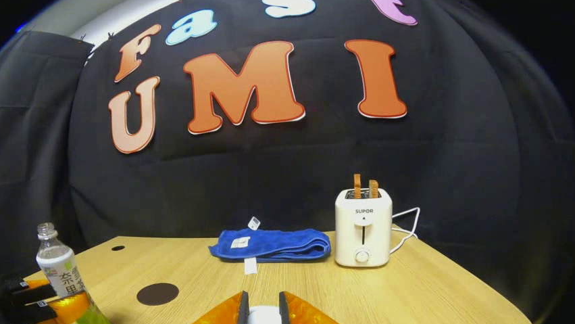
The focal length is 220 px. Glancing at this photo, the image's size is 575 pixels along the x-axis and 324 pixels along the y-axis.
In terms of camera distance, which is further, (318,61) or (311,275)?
(318,61)

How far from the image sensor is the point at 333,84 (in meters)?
0.575

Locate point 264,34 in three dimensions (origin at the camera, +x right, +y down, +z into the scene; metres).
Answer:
(-0.057, -0.495, 0.606)

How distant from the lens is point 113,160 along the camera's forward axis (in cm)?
66.4

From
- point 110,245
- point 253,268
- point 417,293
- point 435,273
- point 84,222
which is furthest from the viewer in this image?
point 84,222

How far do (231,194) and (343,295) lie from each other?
0.465 m

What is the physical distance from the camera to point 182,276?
1.263ft

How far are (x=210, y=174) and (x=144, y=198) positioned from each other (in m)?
0.303

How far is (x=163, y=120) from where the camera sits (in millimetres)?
647

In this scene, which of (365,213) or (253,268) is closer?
(365,213)

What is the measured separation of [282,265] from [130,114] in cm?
80.2

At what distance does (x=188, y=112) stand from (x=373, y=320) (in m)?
0.762

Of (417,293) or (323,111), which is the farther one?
(323,111)

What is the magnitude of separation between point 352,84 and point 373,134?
0.171 m

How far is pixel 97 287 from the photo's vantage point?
0.264m

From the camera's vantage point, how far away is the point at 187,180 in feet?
2.144

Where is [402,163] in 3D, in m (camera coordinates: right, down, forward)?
(0.331, -0.009, 0.562)

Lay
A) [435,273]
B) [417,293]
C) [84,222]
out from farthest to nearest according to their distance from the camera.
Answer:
[84,222] > [435,273] > [417,293]

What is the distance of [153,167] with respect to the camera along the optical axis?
25.88 inches

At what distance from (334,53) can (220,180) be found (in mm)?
571

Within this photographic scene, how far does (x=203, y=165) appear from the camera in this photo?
646 millimetres

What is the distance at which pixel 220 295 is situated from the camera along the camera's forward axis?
31.5 cm

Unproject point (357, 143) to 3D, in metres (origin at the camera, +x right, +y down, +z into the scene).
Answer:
(0.194, -0.062, 0.582)
